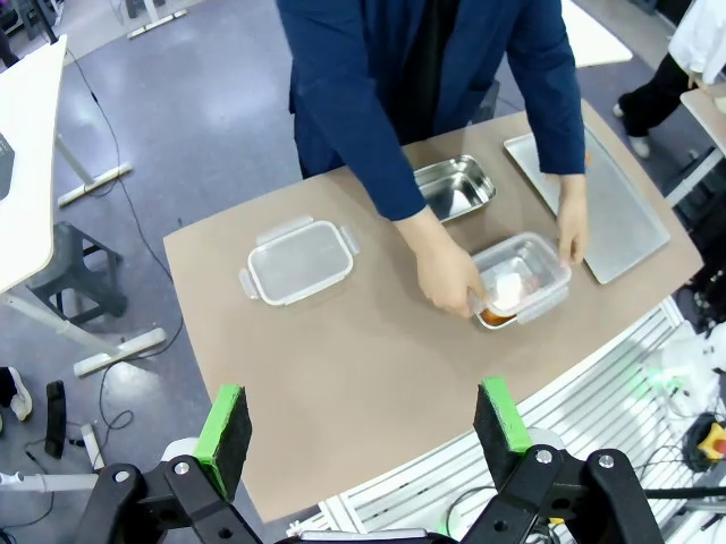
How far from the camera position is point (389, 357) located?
71.9 centimetres

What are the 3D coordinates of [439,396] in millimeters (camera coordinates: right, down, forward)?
(135, 207, 694)

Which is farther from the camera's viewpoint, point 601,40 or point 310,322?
point 601,40

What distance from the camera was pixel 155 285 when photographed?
67.69 inches

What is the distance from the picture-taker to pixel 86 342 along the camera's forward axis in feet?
4.31

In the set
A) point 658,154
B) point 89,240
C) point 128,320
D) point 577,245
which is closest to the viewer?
point 577,245

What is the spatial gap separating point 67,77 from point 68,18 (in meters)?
0.63

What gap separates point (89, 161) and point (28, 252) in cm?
157.1

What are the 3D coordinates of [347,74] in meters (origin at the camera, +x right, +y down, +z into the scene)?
(-0.022, -0.305, 0.563)

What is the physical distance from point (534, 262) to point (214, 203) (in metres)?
1.57

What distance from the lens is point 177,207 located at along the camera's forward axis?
1869 millimetres

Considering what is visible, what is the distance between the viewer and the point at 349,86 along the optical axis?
569 mm

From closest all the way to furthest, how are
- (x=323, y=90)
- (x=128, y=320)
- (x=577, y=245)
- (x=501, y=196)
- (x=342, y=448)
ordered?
1. (x=323, y=90)
2. (x=342, y=448)
3. (x=577, y=245)
4. (x=501, y=196)
5. (x=128, y=320)

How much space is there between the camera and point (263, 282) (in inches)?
29.97

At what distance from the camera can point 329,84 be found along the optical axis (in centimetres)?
56.7

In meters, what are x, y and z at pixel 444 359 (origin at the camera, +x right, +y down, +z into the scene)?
(0.146, 0.147, 0.720)

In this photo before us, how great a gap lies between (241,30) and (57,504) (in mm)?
3061

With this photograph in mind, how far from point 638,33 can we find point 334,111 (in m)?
3.94

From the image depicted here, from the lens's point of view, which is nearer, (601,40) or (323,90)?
(323,90)

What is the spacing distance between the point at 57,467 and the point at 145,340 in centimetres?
79.5

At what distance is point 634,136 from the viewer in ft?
6.75

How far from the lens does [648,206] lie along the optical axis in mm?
867

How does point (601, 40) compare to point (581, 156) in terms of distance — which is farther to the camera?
point (601, 40)
